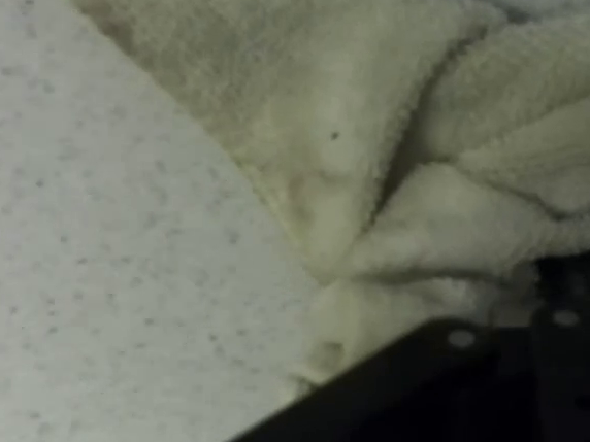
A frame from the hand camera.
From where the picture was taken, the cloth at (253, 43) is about 144 mm away.
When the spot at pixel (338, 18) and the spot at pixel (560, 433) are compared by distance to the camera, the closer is the spot at pixel (560, 433).
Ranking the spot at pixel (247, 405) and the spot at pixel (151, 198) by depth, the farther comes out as the spot at pixel (247, 405).
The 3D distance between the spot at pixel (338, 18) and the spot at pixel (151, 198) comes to 60 mm.
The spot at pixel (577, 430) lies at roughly 89 mm from the camera.
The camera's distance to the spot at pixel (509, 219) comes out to 143 mm.
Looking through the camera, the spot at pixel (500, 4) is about 138 mm away.
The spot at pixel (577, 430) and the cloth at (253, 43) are 91 mm apart.
